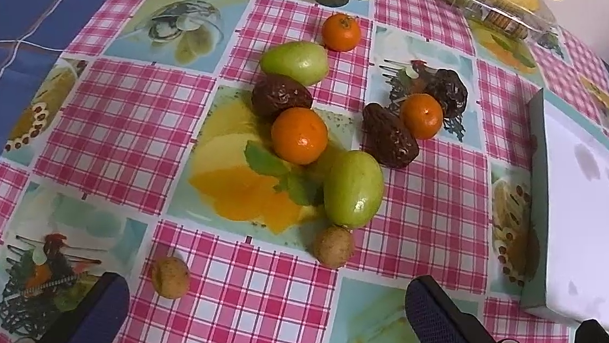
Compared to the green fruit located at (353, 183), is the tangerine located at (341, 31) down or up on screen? up
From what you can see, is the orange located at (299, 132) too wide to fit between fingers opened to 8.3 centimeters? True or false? False
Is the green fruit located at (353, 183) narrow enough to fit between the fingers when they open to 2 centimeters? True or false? False
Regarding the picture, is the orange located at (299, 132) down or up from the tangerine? down
